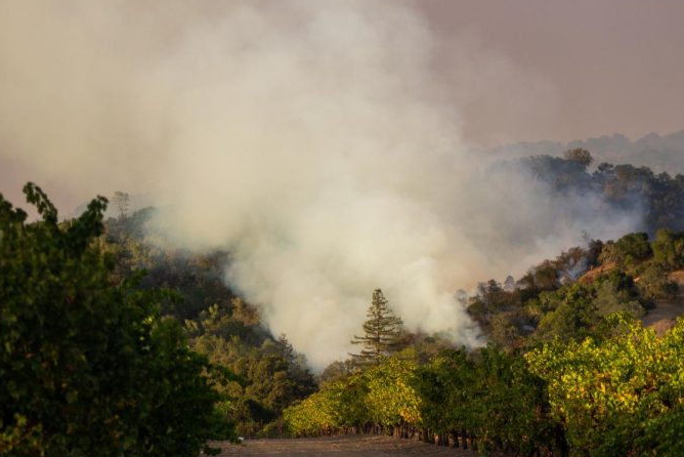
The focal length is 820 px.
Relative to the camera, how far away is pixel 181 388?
840 cm

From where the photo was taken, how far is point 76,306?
6.21 metres

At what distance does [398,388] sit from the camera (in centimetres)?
3797

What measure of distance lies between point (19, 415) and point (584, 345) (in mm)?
15950

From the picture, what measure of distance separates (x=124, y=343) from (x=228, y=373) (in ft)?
9.08

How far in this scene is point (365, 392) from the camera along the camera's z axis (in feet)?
166

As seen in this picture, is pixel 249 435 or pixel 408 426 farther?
pixel 249 435

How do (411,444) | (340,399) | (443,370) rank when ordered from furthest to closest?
(340,399)
(411,444)
(443,370)

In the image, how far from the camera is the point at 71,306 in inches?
244

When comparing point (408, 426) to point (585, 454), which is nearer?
point (585, 454)

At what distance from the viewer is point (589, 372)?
17.4m

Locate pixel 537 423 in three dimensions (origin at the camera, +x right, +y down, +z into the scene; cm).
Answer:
(509, 508, 2117)

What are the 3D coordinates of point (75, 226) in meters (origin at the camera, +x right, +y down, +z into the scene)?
(-2.28, -0.01, 7.08)

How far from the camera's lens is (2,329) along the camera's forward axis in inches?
240

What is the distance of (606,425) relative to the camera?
16.4 metres

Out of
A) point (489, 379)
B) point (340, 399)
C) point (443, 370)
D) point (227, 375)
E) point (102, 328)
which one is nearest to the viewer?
point (102, 328)

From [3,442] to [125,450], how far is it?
3.92ft

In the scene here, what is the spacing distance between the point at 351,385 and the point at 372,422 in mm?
4972

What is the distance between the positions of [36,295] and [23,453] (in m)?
1.15

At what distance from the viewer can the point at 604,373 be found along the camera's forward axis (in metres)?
16.9

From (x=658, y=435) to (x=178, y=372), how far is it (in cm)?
747

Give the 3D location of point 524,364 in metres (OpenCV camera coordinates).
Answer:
(4.99, 3.70, 22.14)

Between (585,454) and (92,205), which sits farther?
(585,454)
